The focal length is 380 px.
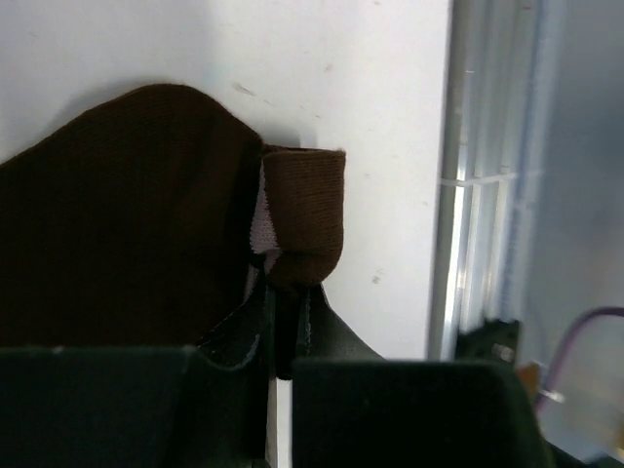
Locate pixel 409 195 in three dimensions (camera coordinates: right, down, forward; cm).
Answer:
(5.2, -2.2, 20.0)

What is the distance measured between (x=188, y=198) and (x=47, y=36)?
5.9cm

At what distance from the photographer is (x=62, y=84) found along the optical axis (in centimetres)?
10.8

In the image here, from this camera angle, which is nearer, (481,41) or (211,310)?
(211,310)

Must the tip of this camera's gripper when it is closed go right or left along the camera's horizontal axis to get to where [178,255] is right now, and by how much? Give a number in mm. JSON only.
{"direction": "left", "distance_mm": 41}

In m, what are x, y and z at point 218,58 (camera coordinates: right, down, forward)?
(-0.032, -0.062, 0.131)

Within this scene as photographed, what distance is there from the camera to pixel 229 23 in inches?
5.14

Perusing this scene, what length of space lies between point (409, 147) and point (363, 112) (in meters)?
0.035

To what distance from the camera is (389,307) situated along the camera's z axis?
0.209 meters

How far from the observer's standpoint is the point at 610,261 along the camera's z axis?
15.08 inches

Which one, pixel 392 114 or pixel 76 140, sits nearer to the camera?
pixel 76 140

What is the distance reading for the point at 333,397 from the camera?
32 mm

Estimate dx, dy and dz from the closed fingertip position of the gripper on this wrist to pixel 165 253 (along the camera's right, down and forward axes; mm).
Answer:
(-45, -12, -16)

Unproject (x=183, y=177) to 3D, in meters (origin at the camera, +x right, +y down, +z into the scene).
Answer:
(-0.044, -0.020, 0.131)

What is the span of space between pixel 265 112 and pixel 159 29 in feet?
0.144

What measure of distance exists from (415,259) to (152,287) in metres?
0.140

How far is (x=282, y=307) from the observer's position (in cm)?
10.7

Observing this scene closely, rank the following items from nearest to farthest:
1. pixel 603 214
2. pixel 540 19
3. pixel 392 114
pixel 392 114 → pixel 540 19 → pixel 603 214

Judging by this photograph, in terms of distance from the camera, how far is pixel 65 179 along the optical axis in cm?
11.1

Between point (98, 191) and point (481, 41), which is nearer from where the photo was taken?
point (98, 191)

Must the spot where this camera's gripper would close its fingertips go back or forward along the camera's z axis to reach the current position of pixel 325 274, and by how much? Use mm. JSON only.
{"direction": "back", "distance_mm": 23}

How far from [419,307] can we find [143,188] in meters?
0.166

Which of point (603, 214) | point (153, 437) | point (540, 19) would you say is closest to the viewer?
point (153, 437)

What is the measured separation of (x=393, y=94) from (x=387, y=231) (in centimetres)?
6.7

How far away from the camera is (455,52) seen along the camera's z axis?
0.651ft

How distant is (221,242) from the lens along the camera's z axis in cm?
14.4

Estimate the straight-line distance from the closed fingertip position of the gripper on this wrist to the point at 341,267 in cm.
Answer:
4.0
